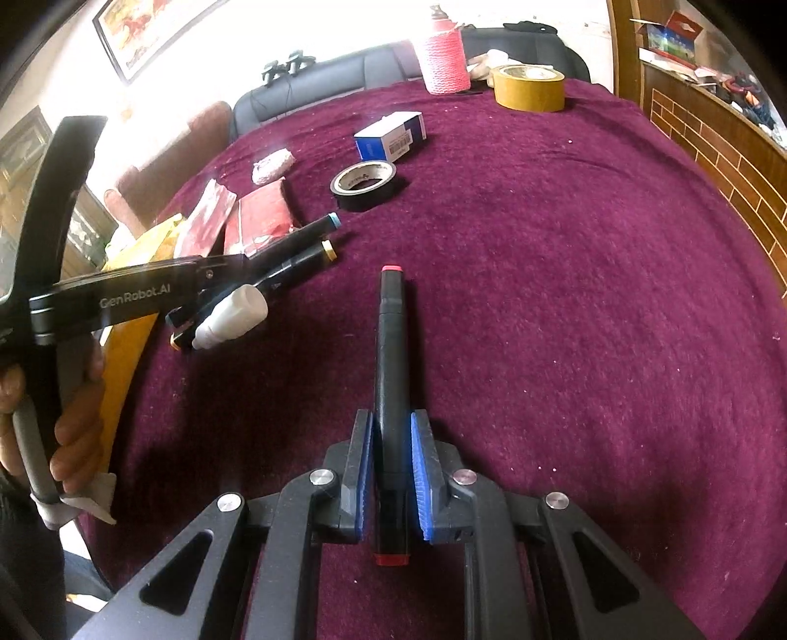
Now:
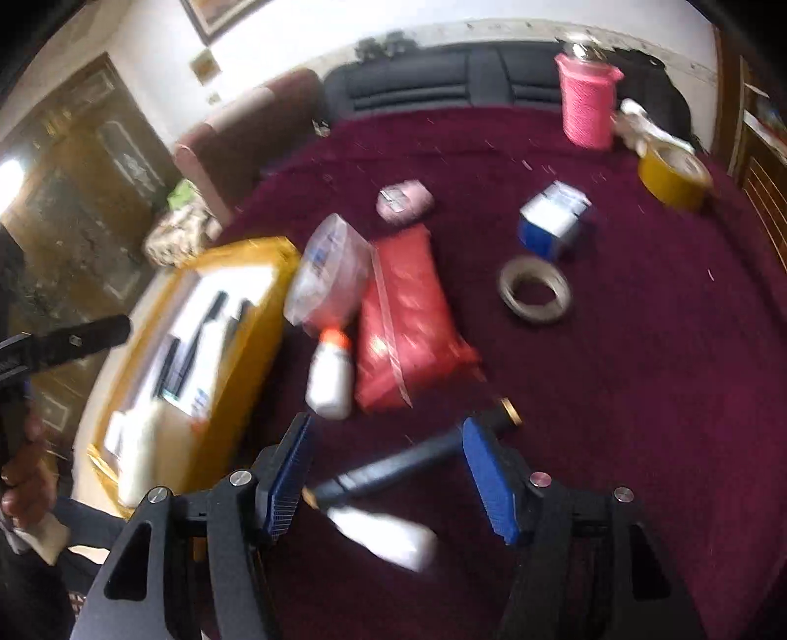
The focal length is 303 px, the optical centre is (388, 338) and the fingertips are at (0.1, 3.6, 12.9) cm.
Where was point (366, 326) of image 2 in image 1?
[227, 242]
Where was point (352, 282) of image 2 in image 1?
[214, 217]
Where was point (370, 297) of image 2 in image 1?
[231, 224]
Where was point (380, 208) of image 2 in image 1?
[254, 177]
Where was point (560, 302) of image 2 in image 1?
[384, 178]
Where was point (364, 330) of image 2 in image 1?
[226, 245]
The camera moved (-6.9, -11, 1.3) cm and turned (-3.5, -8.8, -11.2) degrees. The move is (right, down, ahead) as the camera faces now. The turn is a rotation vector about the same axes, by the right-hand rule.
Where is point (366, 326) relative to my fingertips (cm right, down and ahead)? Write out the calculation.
Match in image 1: (227, 242)
Lens distortion: too large to triangulate
Depth ≈ 22.4 cm
Right of the camera = (x - centre x) · depth / focal length = (366 - 388) · 22.4 / 303 = -1.6 cm
Down from the camera = (y - centre y) · depth / focal length = (326 - 338) · 22.4 / 303 = -0.9 cm
From the fingertips = (right, down, depth) - fingertips = (-1.6, -0.9, 22.4) - (0.1, 3.6, 12.9) = (-1.7, -4.5, 9.5) cm
Between the fingers? no
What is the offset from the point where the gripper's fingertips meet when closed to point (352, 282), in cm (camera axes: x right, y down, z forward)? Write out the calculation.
Match in image 1: (214, 217)
Lens distortion: too large to triangulate
Depth ≈ 22.8 cm
Right of the camera = (x - centre x) · depth / focal length = (352 - 388) · 22.8 / 303 = -2.7 cm
Down from the camera = (y - centre y) · depth / focal length = (282 - 338) · 22.8 / 303 = -4.2 cm
From the fingertips = (right, down, depth) - fingertips = (-2.7, -4.2, 22.8) - (0.1, 3.6, 12.9) = (-2.8, -7.8, 9.9) cm
Between the fingers? no
